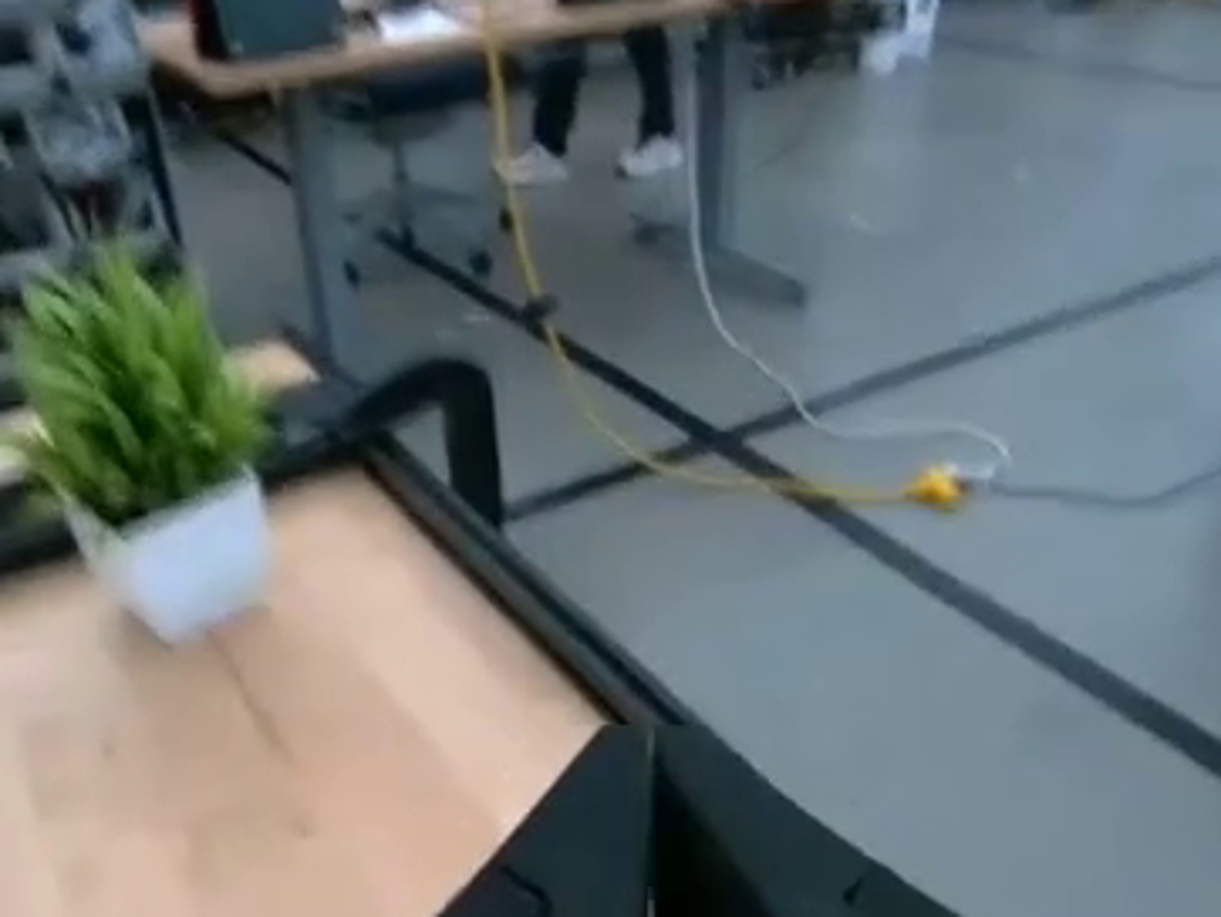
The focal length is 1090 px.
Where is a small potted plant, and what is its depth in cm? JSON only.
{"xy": [146, 436], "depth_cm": 43.5}
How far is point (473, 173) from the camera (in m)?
3.706
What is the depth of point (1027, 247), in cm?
315.8
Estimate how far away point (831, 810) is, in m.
1.501
